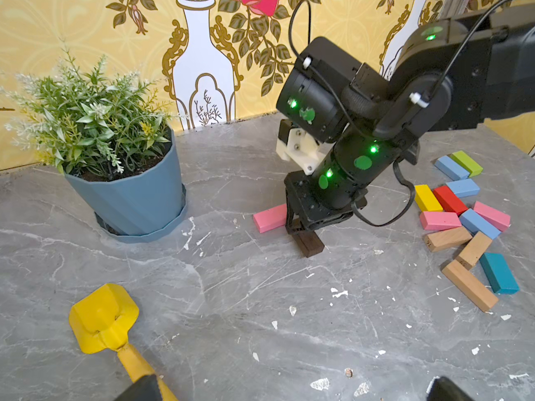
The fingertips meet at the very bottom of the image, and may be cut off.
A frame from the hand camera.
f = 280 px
Which way to the plant pot at (x=139, y=204) from the tool tip, left or right? Tell me briefly.
Answer: Easy: left.
How far are the tips of the gripper jaws from the yellow scoop at (x=103, y=315)? No need to be exact. Tell me briefly.
Answer: Approximately 0.31 m.
Is the brown block at (x=458, y=274) positioned less than 0.7 m from the arm's fingertips? Reply YES or NO.
Answer: YES
remaining TCP advance to the plant pot at (x=139, y=204)? No need to be exact. Tell me briefly.
Answer: 0.26 m forward.
